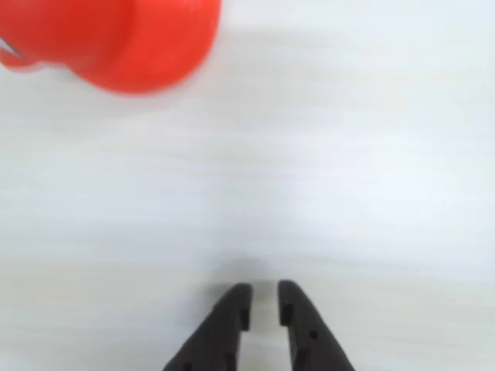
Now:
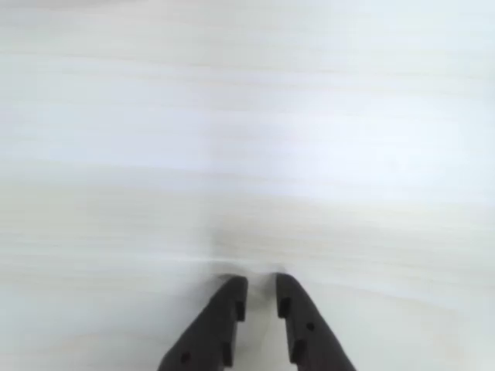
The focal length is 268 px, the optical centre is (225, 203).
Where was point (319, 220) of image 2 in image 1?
[322, 286]
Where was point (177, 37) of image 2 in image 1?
[191, 124]
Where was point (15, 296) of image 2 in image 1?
[32, 359]
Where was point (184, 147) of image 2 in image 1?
[195, 217]
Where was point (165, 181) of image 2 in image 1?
[178, 248]
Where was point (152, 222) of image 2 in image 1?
[165, 287]
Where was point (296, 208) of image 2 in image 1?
[300, 274]
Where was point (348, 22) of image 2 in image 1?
[339, 109]
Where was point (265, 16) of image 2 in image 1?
[266, 106]
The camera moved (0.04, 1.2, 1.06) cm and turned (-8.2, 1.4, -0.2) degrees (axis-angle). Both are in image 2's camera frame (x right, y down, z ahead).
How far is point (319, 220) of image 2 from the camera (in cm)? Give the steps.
Same point in image 1: (322, 286)
Lens distortion: small
With the camera's turn undone = (322, 286) rotated by (8.2, -1.4, 0.2) degrees = (311, 245)
Disparity in y = 245 - 220 = 25 px
Pixels from centre = 245 - 203 = 42 px
Depth = (focal length * move down - pixels from centre * move ahead) / disparity = (268 * 1.2 - 42 * 1.06) / 25 = (321.6 - 44.52) / 25 = 277.08 / 25 = 11.1 cm
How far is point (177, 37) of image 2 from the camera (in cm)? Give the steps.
Same point in image 1: (191, 124)
Lens distortion: small
With the camera's turn undone = (191, 124) rotated by (8.2, -1.4, 0.2) degrees = (183, 80)
Disparity in y = 80 - 37 = 43 px
Pixels from centre = 80 - 203 = -123 px
Depth = (focal length * move down - pixels from centre * move ahead) / disparity = (268 * 1.2 - (-123) * 1.06) / 43 = (321.6 - (-130.38)) / 43 = 451.98 / 43 = 10.5 cm
